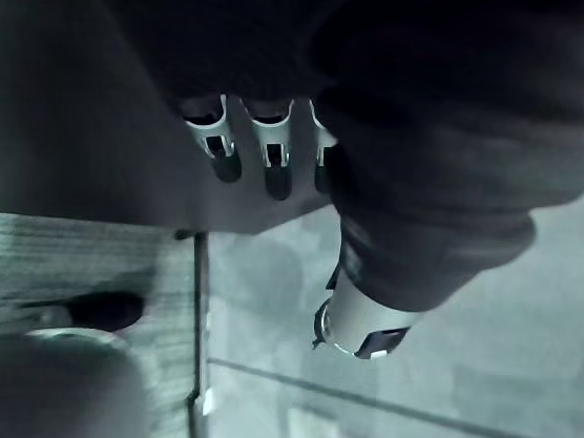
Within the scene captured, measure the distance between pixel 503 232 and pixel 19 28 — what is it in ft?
0.62

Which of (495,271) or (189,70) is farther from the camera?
(495,271)

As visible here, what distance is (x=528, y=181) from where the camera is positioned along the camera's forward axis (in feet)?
0.17

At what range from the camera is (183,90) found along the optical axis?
0.281ft

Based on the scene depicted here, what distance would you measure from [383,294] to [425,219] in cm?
3.5

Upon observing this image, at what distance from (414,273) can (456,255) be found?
13 millimetres

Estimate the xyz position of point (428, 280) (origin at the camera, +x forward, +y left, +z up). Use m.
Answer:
(0.079, -0.035, -0.016)

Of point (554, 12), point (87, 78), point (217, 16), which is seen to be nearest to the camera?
point (554, 12)

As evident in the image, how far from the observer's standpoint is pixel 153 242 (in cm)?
64.2

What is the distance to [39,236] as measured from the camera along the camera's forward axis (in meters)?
0.54

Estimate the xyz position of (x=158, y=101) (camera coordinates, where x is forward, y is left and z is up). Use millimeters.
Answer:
(188, 74, 65)

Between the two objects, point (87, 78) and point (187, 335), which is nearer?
point (87, 78)

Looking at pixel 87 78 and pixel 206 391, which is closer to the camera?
pixel 87 78

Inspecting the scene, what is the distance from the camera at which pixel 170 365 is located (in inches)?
24.33

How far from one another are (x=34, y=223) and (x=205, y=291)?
294 mm

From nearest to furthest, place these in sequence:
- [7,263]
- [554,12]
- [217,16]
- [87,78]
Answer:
1. [554,12]
2. [217,16]
3. [87,78]
4. [7,263]

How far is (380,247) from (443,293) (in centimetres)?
2.9

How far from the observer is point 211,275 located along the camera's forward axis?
2.095 feet

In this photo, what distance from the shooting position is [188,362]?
636 millimetres

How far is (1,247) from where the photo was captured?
0.51 meters

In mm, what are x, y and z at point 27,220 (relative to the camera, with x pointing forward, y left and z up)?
(539, 416, -3)

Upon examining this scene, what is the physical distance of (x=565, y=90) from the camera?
0.126ft

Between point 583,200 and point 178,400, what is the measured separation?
27.10 inches
